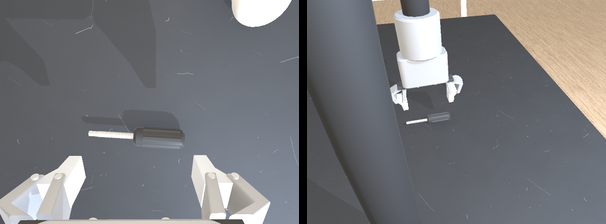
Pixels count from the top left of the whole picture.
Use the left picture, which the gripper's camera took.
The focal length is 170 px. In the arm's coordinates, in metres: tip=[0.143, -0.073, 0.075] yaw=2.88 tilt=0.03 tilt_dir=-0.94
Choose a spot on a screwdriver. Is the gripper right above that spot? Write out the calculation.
Screwdriver: pixel (149, 137)
Where the gripper would land: (141, 141)
Offset right in the picture ≈ 0.008 m
Offset up in the picture ≈ 0.005 m
Picture right, in the arm's axes = (cos(yaw), sin(yaw)) = (cos(2.88), sin(2.88)) = (-0.966, 0.259)
Picture up, in the arm's axes = (-sin(yaw), cos(yaw)) = (-0.259, -0.966)
Move = offset right × picture right + offset up × picture up = 0.008 × (-0.966, 0.259) + 0.005 × (-0.259, -0.966) = (-0.009, -0.003) m
New position = tip + move = (0.143, -0.073) + (-0.009, -0.003) = (0.134, -0.076) m
Distance to move = √((-0.009)² + (-0.003)²) = 0.009 m
Lined up (within 0.02 m)? 0.009 < 0.02, so yes
